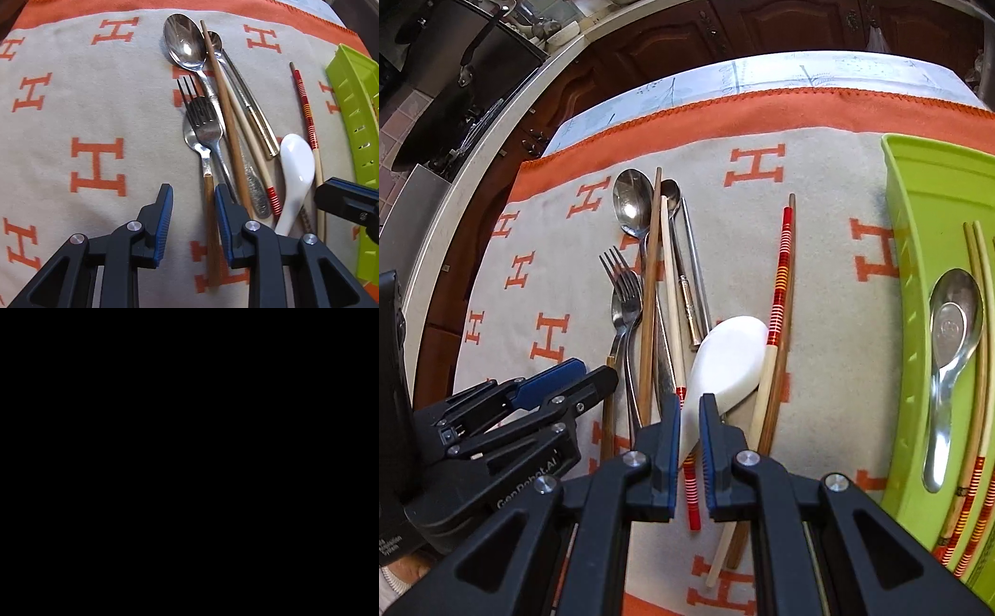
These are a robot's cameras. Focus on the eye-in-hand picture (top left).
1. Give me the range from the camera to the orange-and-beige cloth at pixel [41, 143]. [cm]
12.7
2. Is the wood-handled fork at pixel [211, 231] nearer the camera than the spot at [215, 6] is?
Yes
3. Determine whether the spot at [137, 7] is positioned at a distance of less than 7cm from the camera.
No
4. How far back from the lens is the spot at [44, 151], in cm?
12.6
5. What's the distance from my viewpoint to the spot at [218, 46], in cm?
16.4
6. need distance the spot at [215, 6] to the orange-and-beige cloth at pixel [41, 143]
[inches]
9.7
